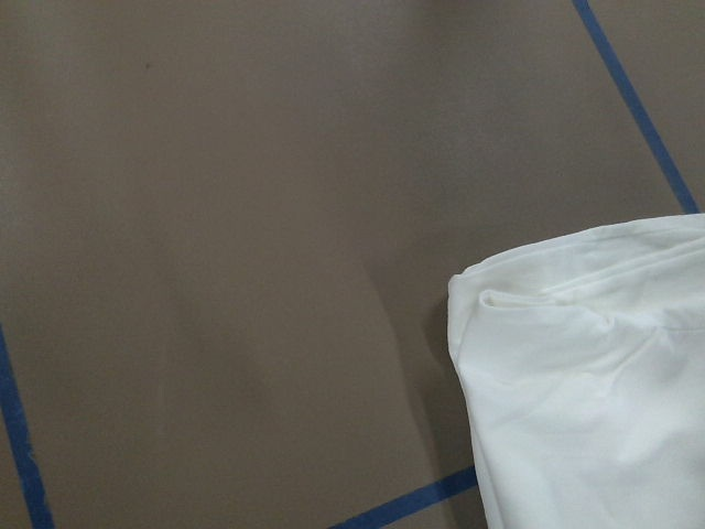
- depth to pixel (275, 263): 28.6 centimetres.
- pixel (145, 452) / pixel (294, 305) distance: 10.7 centimetres.
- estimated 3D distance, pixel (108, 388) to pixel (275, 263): 10.9 centimetres.
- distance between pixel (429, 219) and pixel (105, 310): 18.7 centimetres.
